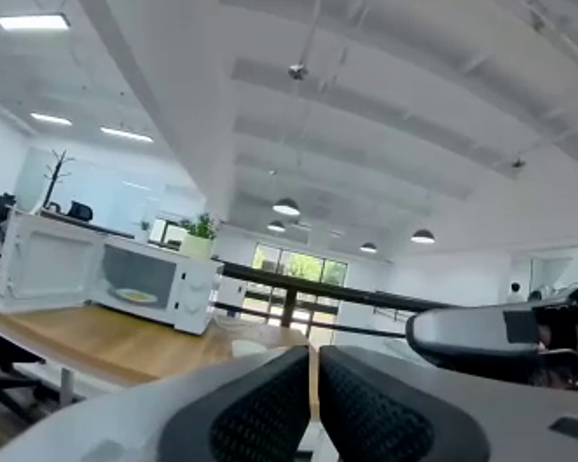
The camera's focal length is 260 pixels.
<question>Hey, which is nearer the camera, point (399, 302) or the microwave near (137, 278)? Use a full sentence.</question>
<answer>Of the microwave near (137, 278) and point (399, 302), the one nearer the lens is the microwave near (137, 278).</answer>
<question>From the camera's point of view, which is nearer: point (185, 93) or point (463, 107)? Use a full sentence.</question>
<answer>For point (185, 93) versus point (463, 107), closer to the camera is point (185, 93).</answer>
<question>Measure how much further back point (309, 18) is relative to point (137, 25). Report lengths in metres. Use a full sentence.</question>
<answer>The additional distance from the camera to point (309, 18), beyond point (137, 25), is 0.89 m.</answer>
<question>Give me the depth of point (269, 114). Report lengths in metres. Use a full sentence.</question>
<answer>Judging by eye, point (269, 114) is 4.17 m from the camera.</answer>
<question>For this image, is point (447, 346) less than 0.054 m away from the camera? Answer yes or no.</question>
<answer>no</answer>
